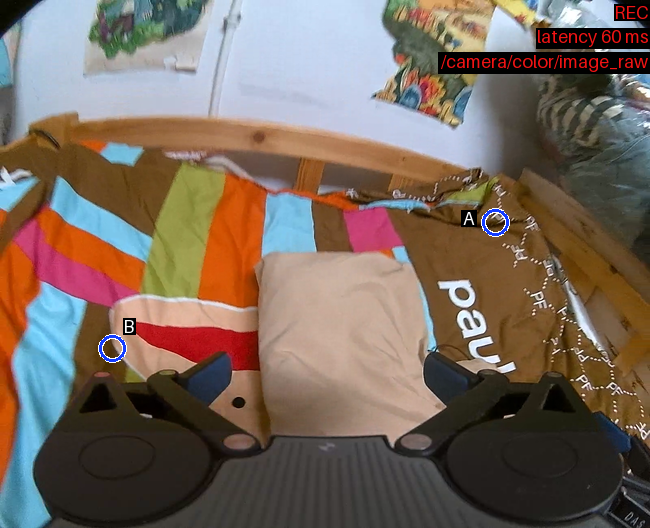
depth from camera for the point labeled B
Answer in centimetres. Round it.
24
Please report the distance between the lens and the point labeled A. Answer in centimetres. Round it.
52
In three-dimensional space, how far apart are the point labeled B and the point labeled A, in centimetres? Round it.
64
